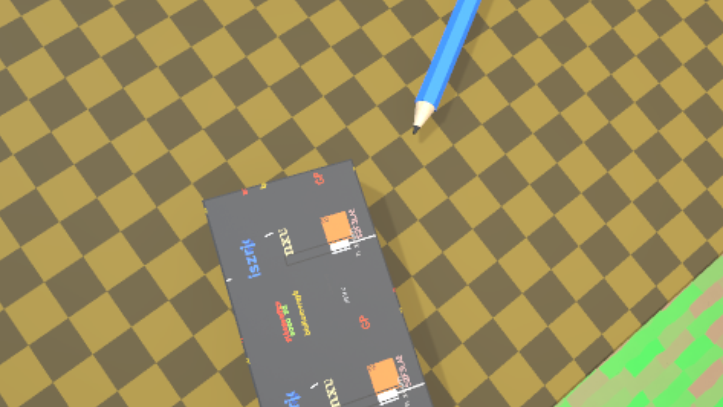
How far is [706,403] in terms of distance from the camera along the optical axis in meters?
0.93

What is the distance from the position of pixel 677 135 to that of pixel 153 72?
0.23 meters

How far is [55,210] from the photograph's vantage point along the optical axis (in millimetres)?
169

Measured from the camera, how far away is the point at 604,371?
35.77 inches

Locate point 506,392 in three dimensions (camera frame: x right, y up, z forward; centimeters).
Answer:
(5.7, -7.5, 18.6)

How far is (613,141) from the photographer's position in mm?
218

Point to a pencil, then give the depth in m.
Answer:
[454, 34], 0.205 m

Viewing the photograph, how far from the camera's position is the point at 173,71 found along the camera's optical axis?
0.620ft

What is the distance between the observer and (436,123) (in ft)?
0.67

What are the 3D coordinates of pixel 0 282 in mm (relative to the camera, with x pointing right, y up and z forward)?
(-135, -29, 161)

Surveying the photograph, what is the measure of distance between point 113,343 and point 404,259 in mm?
117

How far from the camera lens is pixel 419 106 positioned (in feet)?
0.65

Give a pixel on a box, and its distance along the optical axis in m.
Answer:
(324,335), 0.158 m

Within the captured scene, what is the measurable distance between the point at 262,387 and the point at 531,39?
189mm

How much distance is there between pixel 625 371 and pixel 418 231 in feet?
3.01

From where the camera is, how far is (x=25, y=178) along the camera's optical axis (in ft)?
0.56
